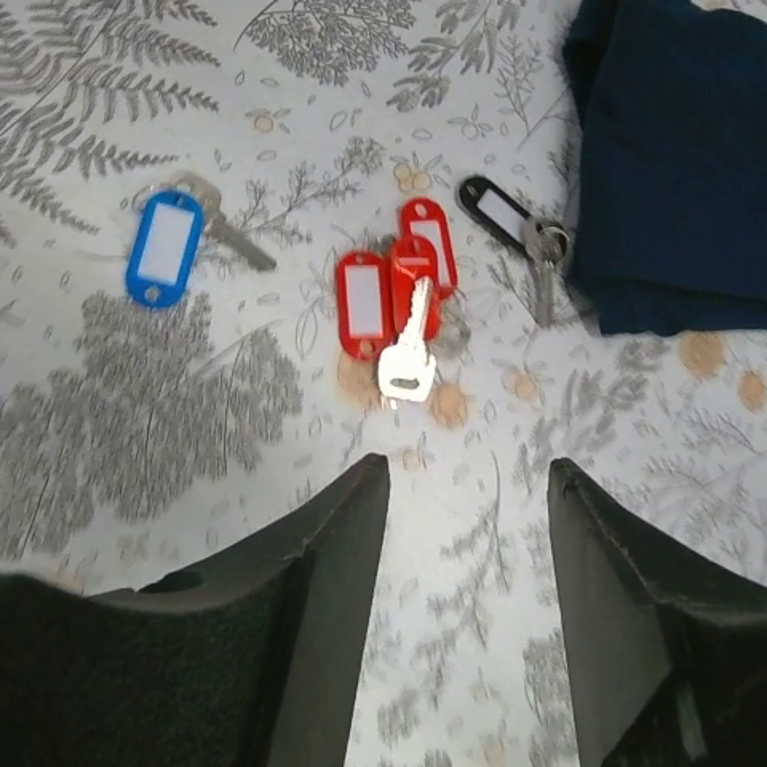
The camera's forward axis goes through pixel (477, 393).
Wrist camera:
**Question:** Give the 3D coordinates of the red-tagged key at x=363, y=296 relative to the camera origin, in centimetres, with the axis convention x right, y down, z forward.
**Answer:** (-4.8, -4.1, 26.9)

